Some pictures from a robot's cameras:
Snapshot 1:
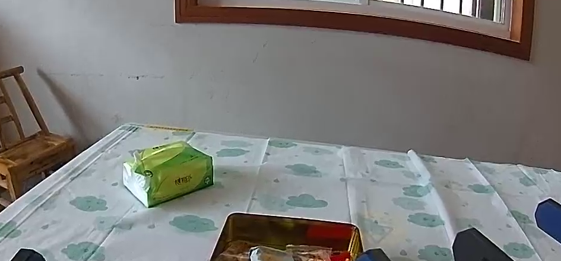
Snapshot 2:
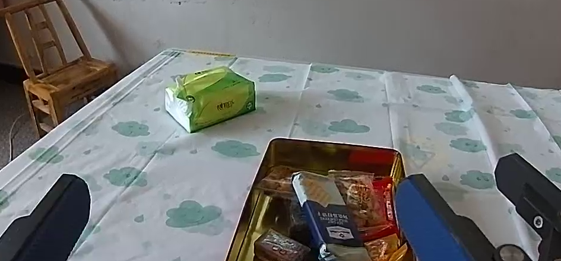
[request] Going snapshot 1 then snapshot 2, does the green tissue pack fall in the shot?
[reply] No.
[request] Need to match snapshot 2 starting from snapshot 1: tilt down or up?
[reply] Down.
